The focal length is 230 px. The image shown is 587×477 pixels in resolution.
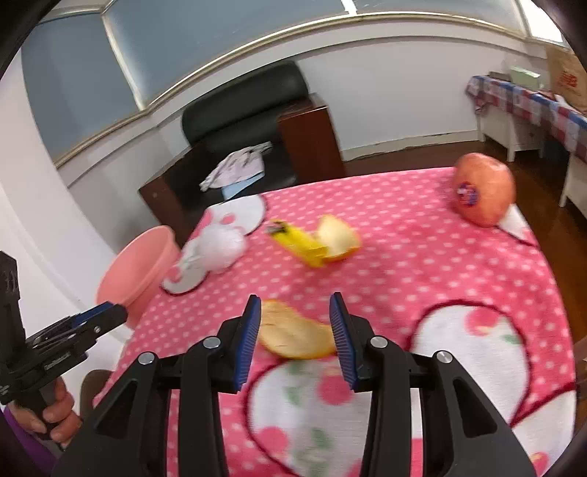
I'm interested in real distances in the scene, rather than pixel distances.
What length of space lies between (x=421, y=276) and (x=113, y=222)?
4.724 ft

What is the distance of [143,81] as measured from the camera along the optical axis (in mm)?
1072

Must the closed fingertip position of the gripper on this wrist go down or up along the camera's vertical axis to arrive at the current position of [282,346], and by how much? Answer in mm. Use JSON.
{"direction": "down", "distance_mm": 53}

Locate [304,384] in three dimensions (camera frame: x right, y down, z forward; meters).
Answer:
(0.008, 0.113, 0.153)

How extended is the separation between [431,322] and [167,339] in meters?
0.29

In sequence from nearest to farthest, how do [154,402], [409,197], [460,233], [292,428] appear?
[154,402] < [292,428] < [460,233] < [409,197]

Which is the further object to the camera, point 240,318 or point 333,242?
point 333,242

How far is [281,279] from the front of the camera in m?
0.25

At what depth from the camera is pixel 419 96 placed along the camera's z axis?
110.5 centimetres

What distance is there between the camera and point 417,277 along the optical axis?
187mm

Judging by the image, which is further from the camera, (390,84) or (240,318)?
(390,84)

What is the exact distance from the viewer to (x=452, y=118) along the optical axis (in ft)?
3.77

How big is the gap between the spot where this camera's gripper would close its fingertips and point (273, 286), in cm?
11.7

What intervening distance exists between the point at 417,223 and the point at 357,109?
1.34m

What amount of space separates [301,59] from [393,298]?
4.731 feet

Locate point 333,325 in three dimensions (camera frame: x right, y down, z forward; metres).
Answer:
(0.019, 0.041, 0.105)

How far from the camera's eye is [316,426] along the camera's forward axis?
0.403 feet

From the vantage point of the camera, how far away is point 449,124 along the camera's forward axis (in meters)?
1.18

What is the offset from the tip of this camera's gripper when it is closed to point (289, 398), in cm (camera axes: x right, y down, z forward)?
(-0.5, 8.7, 1.8)

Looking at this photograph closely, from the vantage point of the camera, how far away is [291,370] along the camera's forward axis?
166mm

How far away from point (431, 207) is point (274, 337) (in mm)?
229

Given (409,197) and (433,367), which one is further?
(409,197)

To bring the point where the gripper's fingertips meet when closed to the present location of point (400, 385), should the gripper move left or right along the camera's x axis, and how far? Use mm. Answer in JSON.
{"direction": "right", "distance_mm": 31}

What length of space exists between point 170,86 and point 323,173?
1349 mm

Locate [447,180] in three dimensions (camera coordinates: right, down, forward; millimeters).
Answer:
(211, -85, 253)

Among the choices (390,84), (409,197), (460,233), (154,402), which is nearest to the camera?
(154,402)

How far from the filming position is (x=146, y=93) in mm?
1143
